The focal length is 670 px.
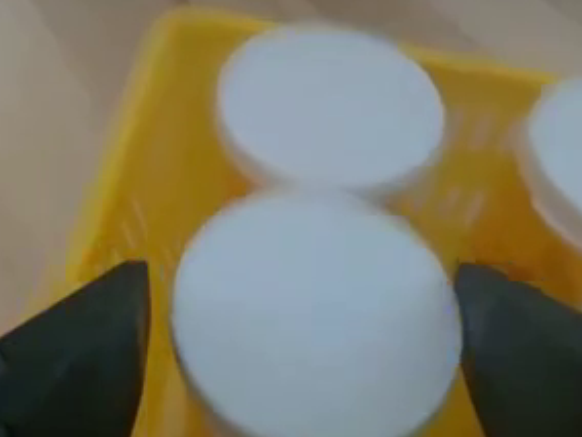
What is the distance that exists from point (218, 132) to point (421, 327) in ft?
0.173

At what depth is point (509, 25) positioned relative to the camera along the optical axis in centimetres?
26.4

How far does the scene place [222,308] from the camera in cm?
9.9

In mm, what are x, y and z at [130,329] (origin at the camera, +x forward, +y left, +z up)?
(90, 22, -15)

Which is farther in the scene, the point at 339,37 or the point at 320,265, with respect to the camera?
the point at 339,37

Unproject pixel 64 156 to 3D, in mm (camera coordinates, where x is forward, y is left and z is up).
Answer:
(197, 69, 19)

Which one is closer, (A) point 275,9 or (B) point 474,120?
(B) point 474,120

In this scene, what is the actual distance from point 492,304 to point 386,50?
0.065 meters

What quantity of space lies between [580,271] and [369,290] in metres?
0.050

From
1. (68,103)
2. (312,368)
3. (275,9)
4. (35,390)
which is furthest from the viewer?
(275,9)

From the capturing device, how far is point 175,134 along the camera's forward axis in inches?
6.07

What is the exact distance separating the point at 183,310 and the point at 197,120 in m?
0.076

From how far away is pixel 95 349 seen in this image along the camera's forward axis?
0.077m

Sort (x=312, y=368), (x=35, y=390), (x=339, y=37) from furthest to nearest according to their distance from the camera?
1. (x=339, y=37)
2. (x=312, y=368)
3. (x=35, y=390)

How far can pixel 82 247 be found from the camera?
116 millimetres

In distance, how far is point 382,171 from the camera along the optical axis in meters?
0.122

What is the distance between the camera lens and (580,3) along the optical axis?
0.280 m

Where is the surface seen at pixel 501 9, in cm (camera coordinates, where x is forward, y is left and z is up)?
(27.0, -8.4, 8.4)

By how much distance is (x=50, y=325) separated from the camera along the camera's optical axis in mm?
78

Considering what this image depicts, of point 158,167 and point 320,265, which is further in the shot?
point 158,167

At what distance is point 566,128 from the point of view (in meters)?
0.136

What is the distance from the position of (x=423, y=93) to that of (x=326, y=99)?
2.0 centimetres

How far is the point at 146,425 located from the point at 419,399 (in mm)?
77
